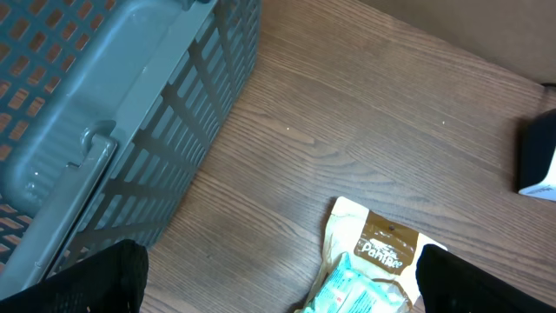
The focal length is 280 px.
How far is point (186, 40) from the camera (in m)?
0.18
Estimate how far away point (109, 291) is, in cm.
8.0
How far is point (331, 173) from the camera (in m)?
0.41
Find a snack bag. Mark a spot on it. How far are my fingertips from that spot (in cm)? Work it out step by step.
Where the fingertips would meet: pixel (276, 257), depth ≈ 9.5 cm
Snack bag: pixel (373, 247), depth ≈ 35.1 cm
Forward = object depth - fingertip depth = 35.1 - 9.5 = 25.6 cm
Right of the fingertips ≈ 11.9 cm
Down from the fingertips ≈ 7.9 cm
Straight-line distance = √(forward² + right² + down²) = √(25.6² + 11.9² + 7.9²) = 29.3 cm
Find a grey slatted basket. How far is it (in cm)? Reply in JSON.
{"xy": [126, 69], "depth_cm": 42.0}
